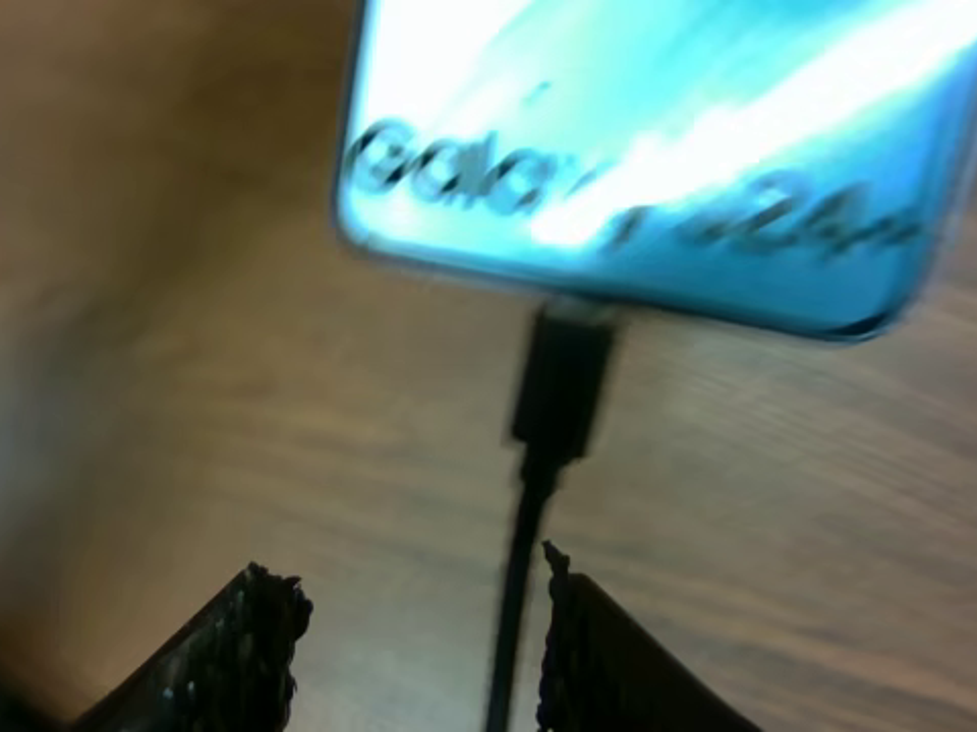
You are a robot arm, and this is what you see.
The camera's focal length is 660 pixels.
Q: The phone located at (x=688, y=155) sideways from the fingers: how far, in mm?
A: Close to 31mm right.
Q: Looking at the wrist camera feed, what's the up/down separation between the phone located at (x=688, y=155) and the gripper's pointing line, in mm?
A: Roughly 61mm up.
Q: If the hand keeps moving straight where it points, how far until the fingertips are level with the phone located at (x=688, y=155), in mm?
A: Looks like 10mm.
